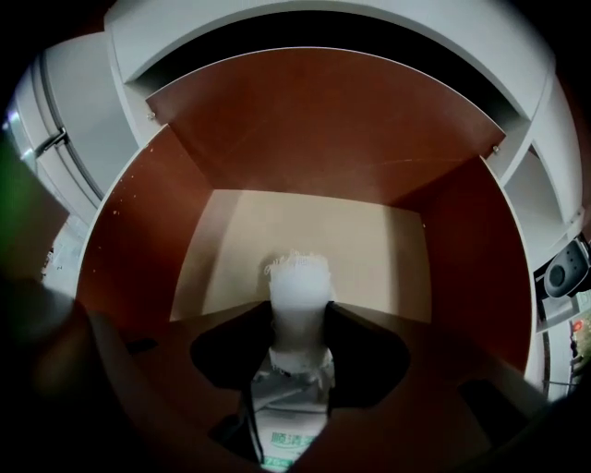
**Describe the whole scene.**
A wide-angle camera looks down into an open drawer with reddish-brown sides and a beige bottom. Dark gripper fingers hold a white item with green printing over it. White furniture surrounds the drawer, and the edges of the view are dark.

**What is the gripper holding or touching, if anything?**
A white packet with green print

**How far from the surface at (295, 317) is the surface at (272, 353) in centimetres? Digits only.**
4.3

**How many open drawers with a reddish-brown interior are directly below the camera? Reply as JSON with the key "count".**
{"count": 1}

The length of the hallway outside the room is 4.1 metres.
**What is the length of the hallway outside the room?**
The hallway outside the room is 4.1 metres long.

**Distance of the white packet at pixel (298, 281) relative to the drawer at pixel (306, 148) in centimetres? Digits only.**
10.2

